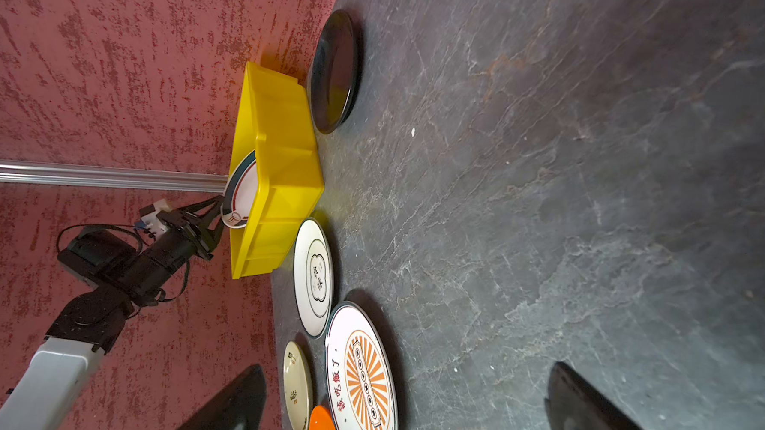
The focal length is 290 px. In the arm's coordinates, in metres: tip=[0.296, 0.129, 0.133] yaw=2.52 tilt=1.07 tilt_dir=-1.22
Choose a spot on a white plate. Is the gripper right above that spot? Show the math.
White plate: at (311, 252)
Spot straight below the gripper: (576, 319)
Gap right in the image ~ -0.420 m
Gap up in the image ~ 0.013 m
Image right, in the arm's axes = (cos(yaw), sin(yaw)) = (cos(2.52), sin(2.52)) = (-0.813, 0.582)
Image up, in the arm's axes = (-sin(yaw), cos(yaw)) = (-0.582, -0.813)
Move = gap right * image right + gap up * image up = -0.420 * (-0.813, 0.582) + 0.013 * (-0.582, -0.813) = (0.334, -0.255) m
New position = tip + move = (0.296, 0.129) + (0.334, -0.255) = (0.630, -0.126) m
Distance to move = sqrt(0.334**2 + (-0.255)**2) = 0.420 m
Lined up (within 0.02 m)? 0.420 >= 0.02, so no
